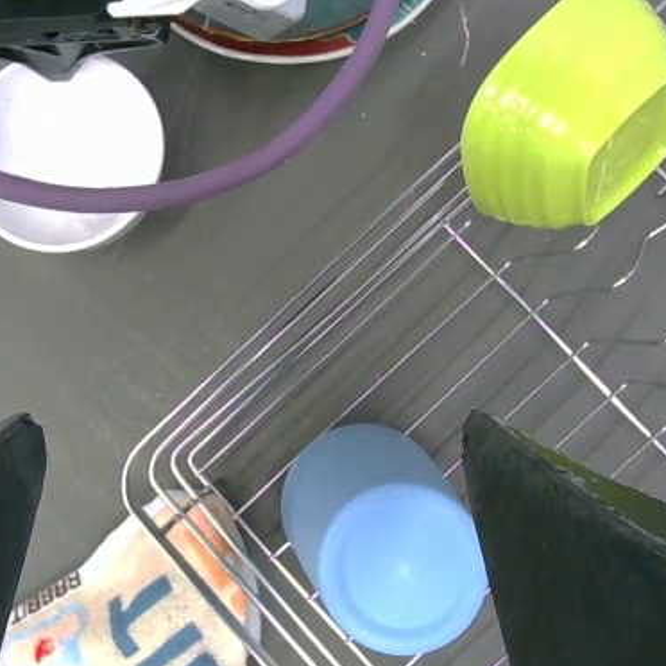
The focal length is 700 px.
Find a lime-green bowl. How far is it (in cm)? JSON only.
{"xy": [575, 117], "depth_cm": 27.4}
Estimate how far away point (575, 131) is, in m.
0.28
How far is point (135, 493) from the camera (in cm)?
40.5
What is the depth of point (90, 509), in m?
0.41
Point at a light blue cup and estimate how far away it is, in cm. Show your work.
Location: (380, 529)
Opposite edges: (312, 579), (457, 498)
Size in pixels = √((457 - 312)² + (579 - 498)²) = 166 px
Actual size ≈ 5.9 cm
Distance = focal length × actual size / size in pixels = 700 × 5.9 / 166 = 24.9 cm
